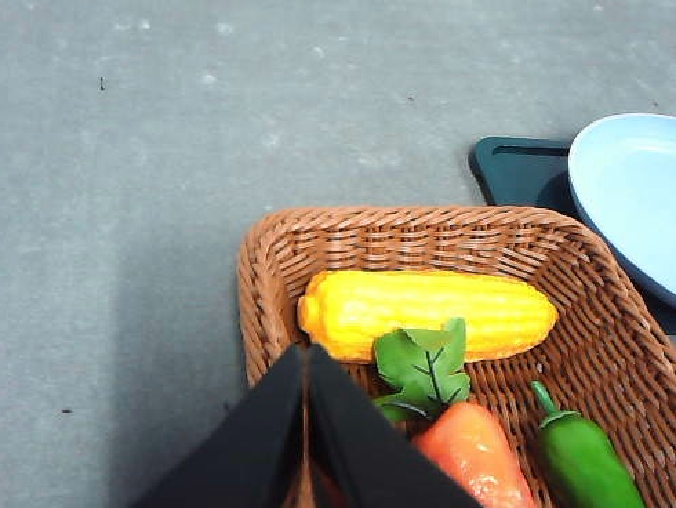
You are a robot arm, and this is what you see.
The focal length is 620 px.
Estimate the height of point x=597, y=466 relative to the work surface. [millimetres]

43

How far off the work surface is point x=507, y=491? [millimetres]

46

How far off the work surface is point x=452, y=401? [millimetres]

42

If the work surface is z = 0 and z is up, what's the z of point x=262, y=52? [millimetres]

0

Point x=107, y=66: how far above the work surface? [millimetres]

0

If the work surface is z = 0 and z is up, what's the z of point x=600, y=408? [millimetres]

27

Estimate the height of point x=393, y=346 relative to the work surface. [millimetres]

53

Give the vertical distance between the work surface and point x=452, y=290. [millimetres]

59

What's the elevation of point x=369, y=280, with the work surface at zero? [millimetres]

63

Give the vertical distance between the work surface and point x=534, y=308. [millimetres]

49

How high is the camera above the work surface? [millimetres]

294

